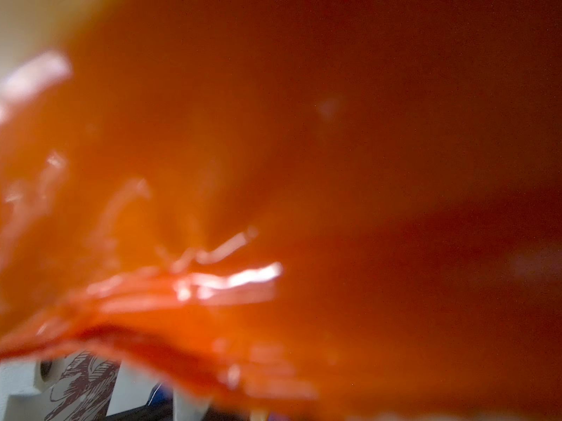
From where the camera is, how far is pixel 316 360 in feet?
0.35

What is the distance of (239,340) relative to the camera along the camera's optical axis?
116 millimetres

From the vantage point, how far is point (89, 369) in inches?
18.85

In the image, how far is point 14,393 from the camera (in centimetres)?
13.9

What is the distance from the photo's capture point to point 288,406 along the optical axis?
10.8 cm

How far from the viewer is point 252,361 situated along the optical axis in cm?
11.4

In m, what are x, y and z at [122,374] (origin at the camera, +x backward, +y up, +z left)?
(-0.439, -0.292, 0.303)

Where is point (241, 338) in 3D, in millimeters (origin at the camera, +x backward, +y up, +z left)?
(-116, -59, 19)

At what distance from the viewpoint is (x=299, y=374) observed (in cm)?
7.0

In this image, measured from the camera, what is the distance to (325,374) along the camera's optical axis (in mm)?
107
